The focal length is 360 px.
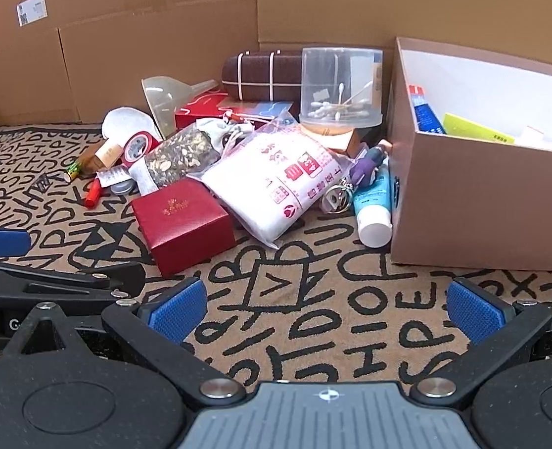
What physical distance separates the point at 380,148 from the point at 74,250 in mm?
322

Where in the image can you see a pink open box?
(536, 213)

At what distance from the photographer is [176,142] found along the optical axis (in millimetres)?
359

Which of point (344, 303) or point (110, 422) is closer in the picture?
point (110, 422)

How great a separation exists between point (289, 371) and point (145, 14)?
0.479 m

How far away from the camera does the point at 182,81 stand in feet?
1.633

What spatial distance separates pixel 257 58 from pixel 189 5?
0.133 metres

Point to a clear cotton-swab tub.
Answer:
(341, 86)

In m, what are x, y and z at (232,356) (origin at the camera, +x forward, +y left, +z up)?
(0.236, 0.031, -0.088)

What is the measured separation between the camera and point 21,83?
0.543m

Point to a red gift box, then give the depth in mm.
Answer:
[183,223], 292 mm

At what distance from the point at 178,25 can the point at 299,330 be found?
42.2cm

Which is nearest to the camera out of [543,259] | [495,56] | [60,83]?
[543,259]

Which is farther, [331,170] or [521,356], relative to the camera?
[331,170]

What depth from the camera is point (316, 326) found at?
0.250m

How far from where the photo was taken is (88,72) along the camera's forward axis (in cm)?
50.9

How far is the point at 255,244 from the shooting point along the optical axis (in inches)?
12.64

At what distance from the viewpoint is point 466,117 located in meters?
0.435

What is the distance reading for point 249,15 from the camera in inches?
16.68

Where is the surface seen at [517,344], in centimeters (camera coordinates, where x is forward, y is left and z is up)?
(6.3, -5.0, -2.7)

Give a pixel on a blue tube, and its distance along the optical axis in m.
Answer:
[373,203], 0.312 m
